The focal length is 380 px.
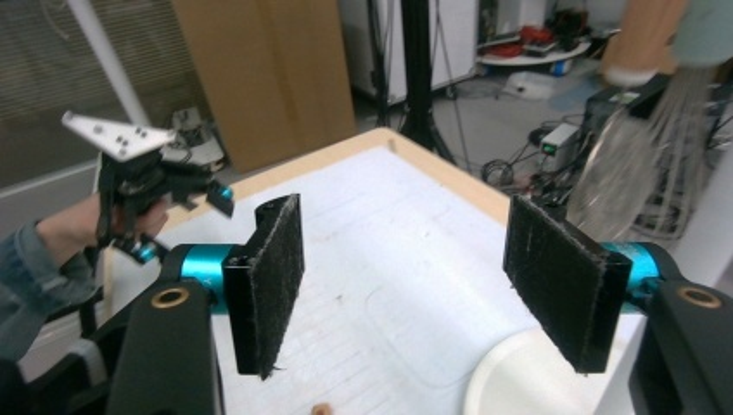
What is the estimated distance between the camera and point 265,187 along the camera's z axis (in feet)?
2.348

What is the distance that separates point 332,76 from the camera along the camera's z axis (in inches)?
79.76

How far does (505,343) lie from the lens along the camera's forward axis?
0.368 metres

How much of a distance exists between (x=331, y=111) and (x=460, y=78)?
101.4 centimetres

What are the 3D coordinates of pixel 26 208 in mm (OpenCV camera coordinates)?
(-1885, 4, 2067)

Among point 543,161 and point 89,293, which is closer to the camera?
point 89,293

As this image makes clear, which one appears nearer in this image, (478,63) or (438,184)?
(438,184)

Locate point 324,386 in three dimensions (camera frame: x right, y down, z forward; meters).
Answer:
(-0.042, 0.178, 0.372)

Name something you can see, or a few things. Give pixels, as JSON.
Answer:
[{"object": "whisk wires", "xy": [692, 113]}]

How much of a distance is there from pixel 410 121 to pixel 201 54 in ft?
3.300

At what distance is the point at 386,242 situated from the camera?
528 millimetres

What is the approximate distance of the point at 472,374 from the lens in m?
0.360

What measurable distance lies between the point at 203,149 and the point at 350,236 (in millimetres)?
1888

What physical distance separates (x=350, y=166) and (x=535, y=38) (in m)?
2.500

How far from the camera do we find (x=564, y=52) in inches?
103.56

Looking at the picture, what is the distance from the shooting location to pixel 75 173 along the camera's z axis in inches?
91.40

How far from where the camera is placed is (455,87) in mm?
2694

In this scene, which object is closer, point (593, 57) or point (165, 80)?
point (165, 80)
